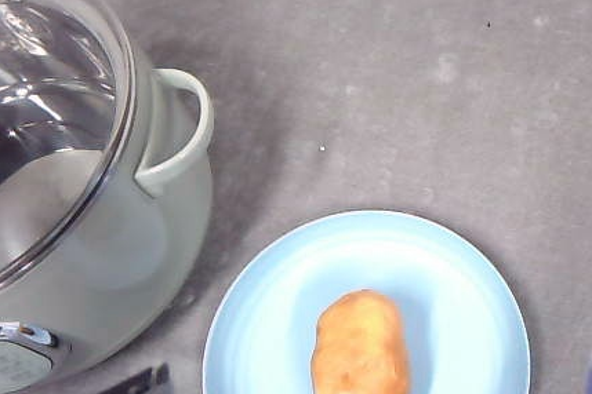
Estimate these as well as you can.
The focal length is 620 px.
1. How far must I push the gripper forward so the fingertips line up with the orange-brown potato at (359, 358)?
The orange-brown potato at (359, 358): 0.186 m.
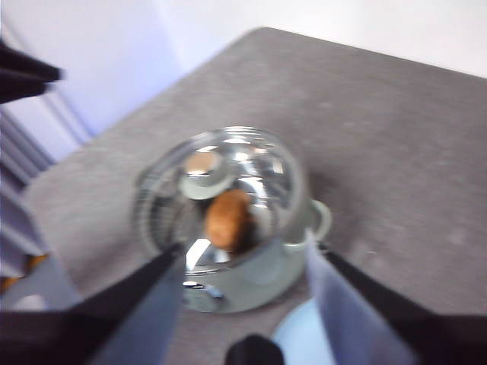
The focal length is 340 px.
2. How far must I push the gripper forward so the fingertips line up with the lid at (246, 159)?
The lid at (246, 159): 0.383 m.
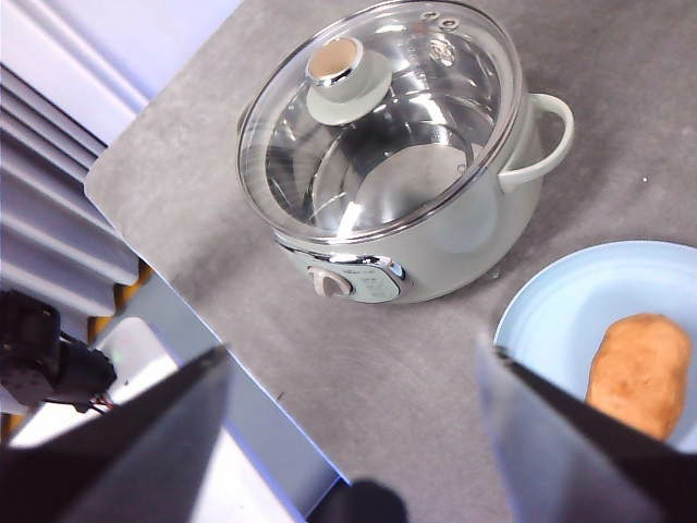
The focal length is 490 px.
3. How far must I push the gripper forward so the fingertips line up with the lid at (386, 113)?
The lid at (386, 113): 0.395 m.
